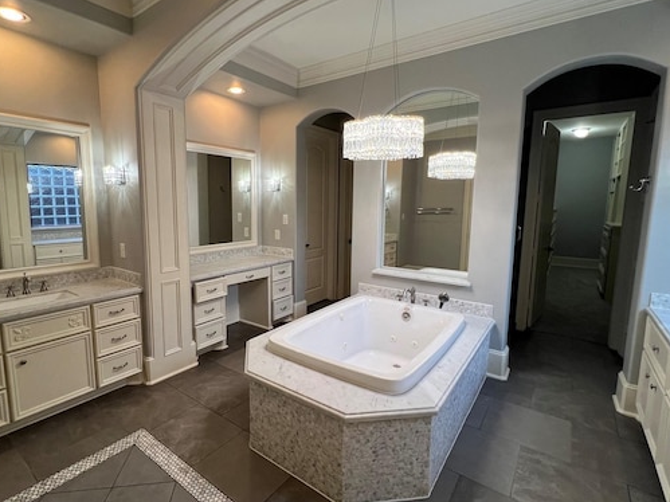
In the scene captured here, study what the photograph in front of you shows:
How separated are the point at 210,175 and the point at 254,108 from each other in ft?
3.50

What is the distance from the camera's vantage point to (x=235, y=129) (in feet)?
12.6

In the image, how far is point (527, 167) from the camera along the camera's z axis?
3.85 metres

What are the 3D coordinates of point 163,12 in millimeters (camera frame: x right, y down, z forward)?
(-1179, -1622, 2195)

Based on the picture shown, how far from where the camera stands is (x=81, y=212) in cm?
270

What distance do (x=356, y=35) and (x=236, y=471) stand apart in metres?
3.34

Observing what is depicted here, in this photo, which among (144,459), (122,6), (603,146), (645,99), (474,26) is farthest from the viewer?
(603,146)

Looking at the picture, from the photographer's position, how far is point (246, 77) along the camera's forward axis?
126 inches

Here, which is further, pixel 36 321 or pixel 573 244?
pixel 573 244

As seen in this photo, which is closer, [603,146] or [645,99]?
[645,99]

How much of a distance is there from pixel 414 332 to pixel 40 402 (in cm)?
280

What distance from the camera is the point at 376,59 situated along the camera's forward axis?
10.6ft

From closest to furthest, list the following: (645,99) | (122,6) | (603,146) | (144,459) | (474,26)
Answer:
(144,459), (122,6), (474,26), (645,99), (603,146)

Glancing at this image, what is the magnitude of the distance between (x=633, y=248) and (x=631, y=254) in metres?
0.05

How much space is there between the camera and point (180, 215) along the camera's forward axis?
2840mm

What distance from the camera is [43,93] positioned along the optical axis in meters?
2.41

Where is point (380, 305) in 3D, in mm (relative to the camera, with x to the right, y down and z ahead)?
(396, 498, 3217)

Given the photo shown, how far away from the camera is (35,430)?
2.12 metres

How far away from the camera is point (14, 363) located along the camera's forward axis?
6.53 feet

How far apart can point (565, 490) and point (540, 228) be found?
280 centimetres

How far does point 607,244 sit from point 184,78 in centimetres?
613

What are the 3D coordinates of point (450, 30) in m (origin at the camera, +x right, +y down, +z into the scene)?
(0.92, -1.81, 2.86)

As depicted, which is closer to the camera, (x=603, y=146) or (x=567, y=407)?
(x=567, y=407)
